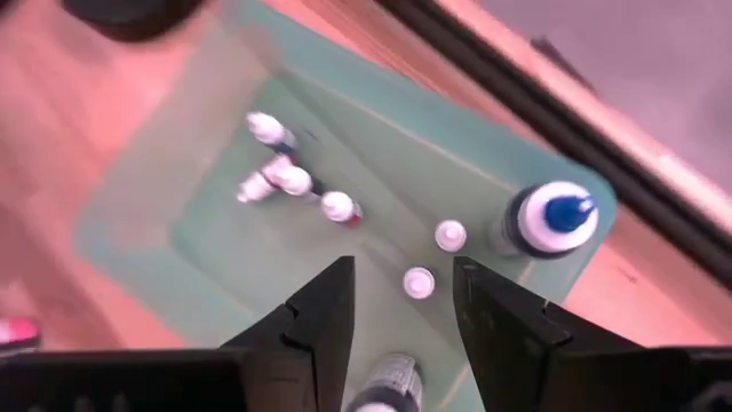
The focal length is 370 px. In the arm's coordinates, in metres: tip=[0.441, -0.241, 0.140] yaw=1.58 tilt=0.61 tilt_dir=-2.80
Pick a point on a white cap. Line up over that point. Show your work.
White cap: at (418, 282)
Where the gripper would land: (430, 279)
Error right in the picture ≈ -0.007 m
Error up in the picture ≈ -0.002 m
Picture right, in the arm's axes = (cos(yaw), sin(yaw)) = (cos(1.58), sin(1.58)) = (-0.009, 1.000)
Picture up, in the arm's axes = (-sin(yaw), cos(yaw)) = (-1.000, -0.009)
Move = error right × picture right + error up × picture up = -0.007 × (-0.009, 1.000) + (-0.002) × (-1.000, -0.009) = (0.002, -0.007) m
Target = tip + move = (0.441, -0.241) + (0.002, -0.007) = (0.443, -0.248) m
Distance to move = √(0.002² + (-0.007)²) = 0.007 m
Lined up to begin with (within 0.02 m)? 0.007 < 0.02, so yes
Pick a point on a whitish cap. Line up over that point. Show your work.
Whitish cap: at (336, 204)
Where the gripper would land: (430, 279)
Error right in the picture ≈ -0.054 m
Error up in the picture ≈ 0.044 m
Picture right, in the arm's axes = (cos(yaw), sin(yaw)) = (cos(1.58), sin(1.58)) = (-0.009, 1.000)
Picture up, in the arm's axes = (-sin(yaw), cos(yaw)) = (-1.000, -0.009)
Move = error right × picture right + error up × picture up = -0.054 × (-0.009, 1.000) + 0.044 × (-1.000, -0.009) = (-0.044, -0.054) m
Target = tip + move = (0.441, -0.241) + (-0.044, -0.054) = (0.397, -0.295) m
Distance to move = √((-0.044)² + (-0.054)²) = 0.070 m
Lined up to begin with (within 0.02 m)? 0.070 ≥ 0.02, so no
